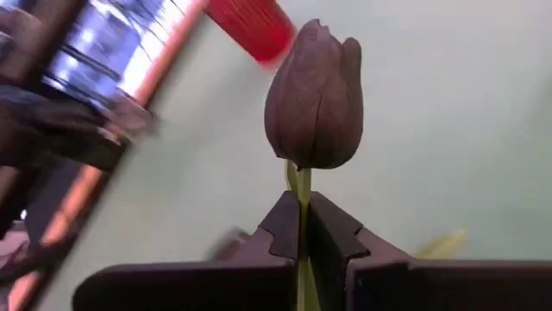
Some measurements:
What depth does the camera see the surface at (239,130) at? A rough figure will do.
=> 0.30 metres.
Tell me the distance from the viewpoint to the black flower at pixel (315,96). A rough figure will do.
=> 0.09 metres.
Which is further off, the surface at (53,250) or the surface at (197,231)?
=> The surface at (53,250).
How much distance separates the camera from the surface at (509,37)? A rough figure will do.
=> 0.18 metres.
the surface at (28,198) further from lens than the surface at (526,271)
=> Yes.
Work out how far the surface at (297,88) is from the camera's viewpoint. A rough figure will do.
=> 0.09 metres.
